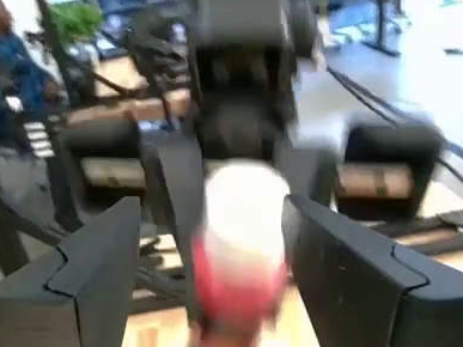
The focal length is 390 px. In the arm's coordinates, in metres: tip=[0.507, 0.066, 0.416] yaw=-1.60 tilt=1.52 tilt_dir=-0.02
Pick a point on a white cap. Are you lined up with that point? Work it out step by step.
White cap: at (245, 187)
Spot straight below the gripper: (237, 291)
Offset right in the picture ≈ 0.009 m
Offset up in the picture ≈ 0.023 m
Picture right, in the arm's axes = (cos(yaw), sin(yaw)) = (cos(-1.60), sin(-1.60)) = (-0.029, -1.000)
Picture up, in the arm's axes = (-sin(yaw), cos(yaw)) = (1.000, -0.029)
Move = offset right × picture right + offset up × picture up = 0.009 × (-0.029, -1.000) + 0.023 × (1.000, -0.029) = (0.023, -0.010) m
New position = tip + move = (0.507, 0.066) + (0.023, -0.010) = (0.530, 0.056) m
Length of the move = √(0.023² + (-0.010)²) = 0.025 m
Lined up (within 0.02 m)? 0.025 ≥ 0.02, so no
